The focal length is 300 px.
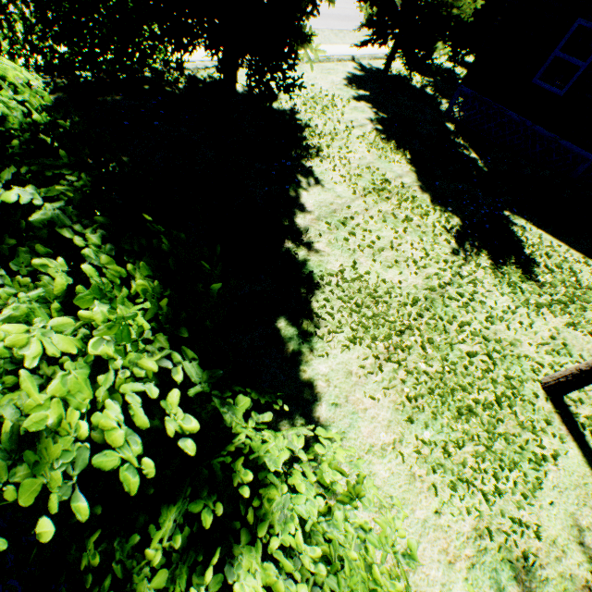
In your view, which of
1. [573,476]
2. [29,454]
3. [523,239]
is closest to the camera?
[29,454]

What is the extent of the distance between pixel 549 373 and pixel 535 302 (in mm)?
1599

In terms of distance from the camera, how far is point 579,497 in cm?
385

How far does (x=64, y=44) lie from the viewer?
18.5 ft

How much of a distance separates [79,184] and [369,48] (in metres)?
18.6

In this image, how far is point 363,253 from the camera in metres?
5.70

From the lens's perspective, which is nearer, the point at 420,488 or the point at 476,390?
the point at 420,488

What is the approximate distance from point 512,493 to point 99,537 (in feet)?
14.4

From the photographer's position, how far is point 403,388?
165 inches

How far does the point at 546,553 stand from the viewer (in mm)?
3367

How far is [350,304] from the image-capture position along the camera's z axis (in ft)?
16.0

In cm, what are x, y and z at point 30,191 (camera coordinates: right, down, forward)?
(-121, -48, 134)

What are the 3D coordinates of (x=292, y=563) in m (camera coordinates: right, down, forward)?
(-0.01, 1.20, 1.33)

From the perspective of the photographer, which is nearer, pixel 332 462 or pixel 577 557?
pixel 332 462

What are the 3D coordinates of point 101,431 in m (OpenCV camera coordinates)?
(-0.78, 0.54, 1.18)

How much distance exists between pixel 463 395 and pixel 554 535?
172cm

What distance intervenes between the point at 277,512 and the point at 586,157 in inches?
545

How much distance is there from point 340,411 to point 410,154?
320 inches

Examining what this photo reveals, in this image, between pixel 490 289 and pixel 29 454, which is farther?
pixel 490 289

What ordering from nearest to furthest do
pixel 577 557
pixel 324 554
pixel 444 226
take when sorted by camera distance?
pixel 324 554 < pixel 577 557 < pixel 444 226

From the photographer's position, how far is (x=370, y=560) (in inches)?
54.3

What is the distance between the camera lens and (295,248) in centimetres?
535

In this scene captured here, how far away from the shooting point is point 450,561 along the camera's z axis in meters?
3.12
